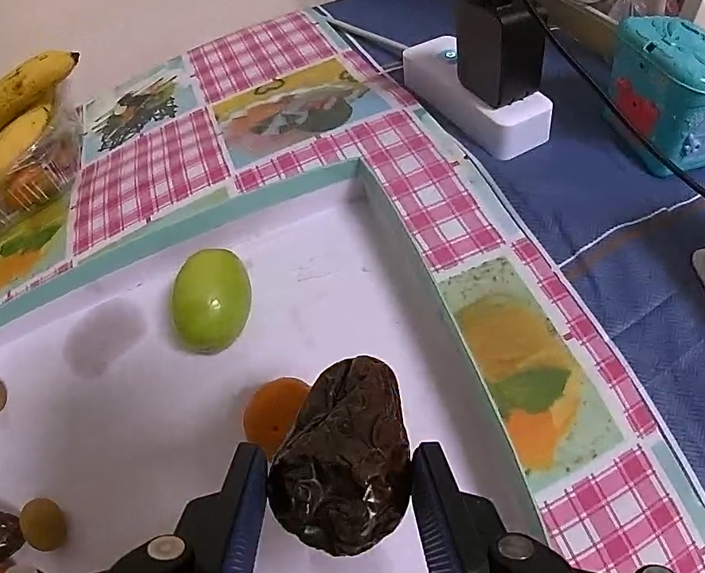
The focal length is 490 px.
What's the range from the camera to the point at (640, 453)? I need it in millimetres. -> The point at (640, 453) sits about 181 mm away.
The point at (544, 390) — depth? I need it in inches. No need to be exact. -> Estimated at 8 in.
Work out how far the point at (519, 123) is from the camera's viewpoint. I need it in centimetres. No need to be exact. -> The camera is 27 cm from the point at (519, 123).
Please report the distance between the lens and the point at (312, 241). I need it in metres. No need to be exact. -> Estimated at 0.27 m.
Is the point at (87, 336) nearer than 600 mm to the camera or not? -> yep
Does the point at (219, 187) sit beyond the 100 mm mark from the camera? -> yep
